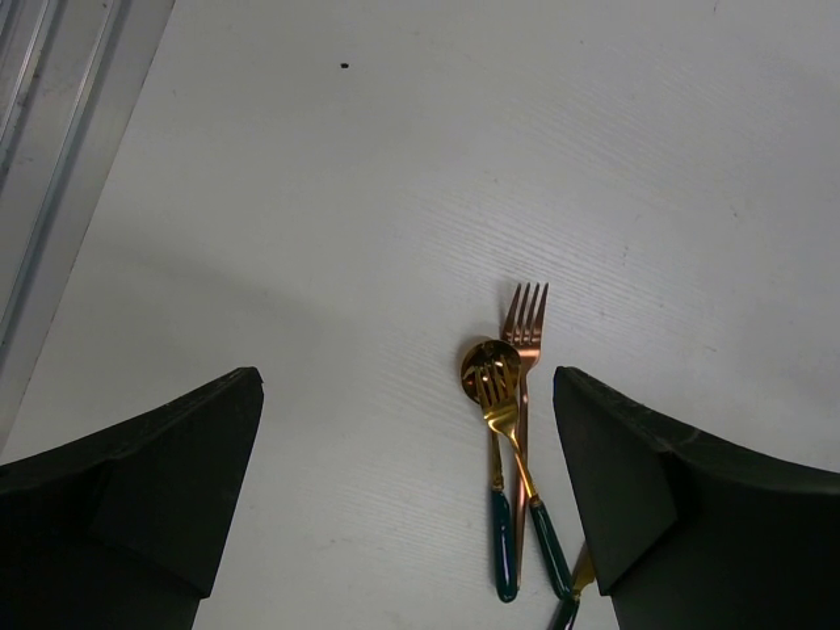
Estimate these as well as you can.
To push the green handle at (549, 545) off the nearer of the photo's left and right edges, which side of it do I poke, right or left?
Left
If a spotlight crossed the photo starting at the left edge, would it light the green handle before or after lighting the centre?
After
